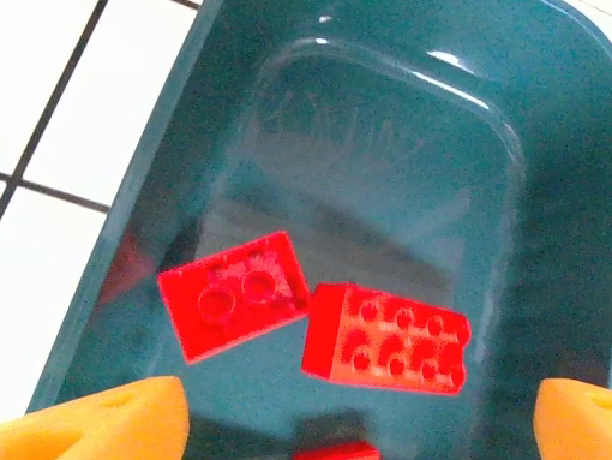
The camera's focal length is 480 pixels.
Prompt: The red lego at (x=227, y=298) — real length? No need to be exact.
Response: My estimate is 0.05 m.

